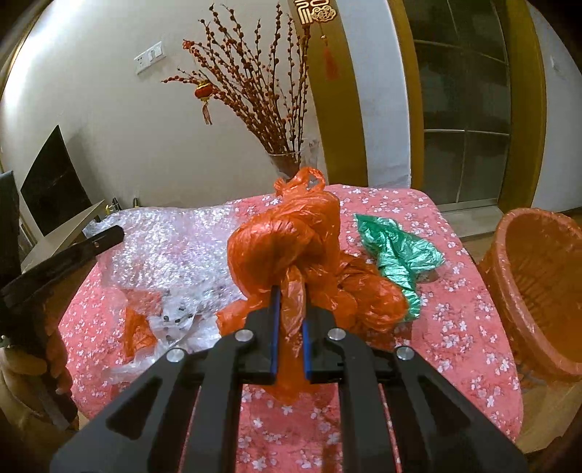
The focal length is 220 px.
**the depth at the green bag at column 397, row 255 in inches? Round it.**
8

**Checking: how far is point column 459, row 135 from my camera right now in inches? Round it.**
36

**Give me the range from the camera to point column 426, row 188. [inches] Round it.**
46

